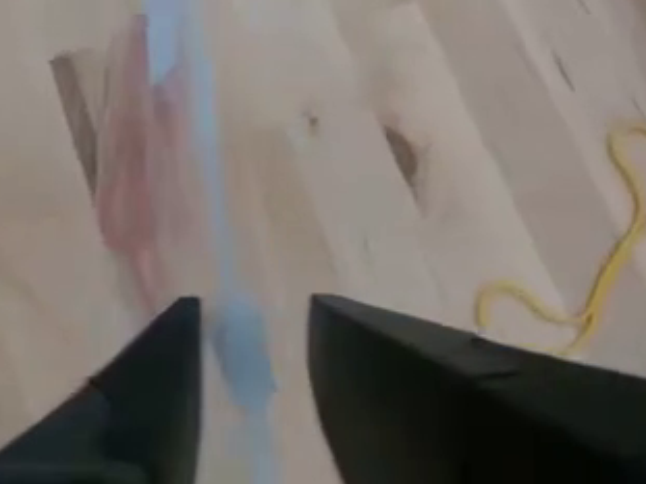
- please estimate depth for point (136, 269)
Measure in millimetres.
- Roughly 261 mm from the viewpoint.
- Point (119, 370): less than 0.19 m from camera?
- Yes
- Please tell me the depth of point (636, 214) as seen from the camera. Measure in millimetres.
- Estimated at 335 mm.
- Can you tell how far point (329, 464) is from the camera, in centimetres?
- Roughly 26.6 cm.
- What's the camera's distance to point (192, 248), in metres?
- About 0.270 m.
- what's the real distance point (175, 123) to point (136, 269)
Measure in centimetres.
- ~6.6 cm
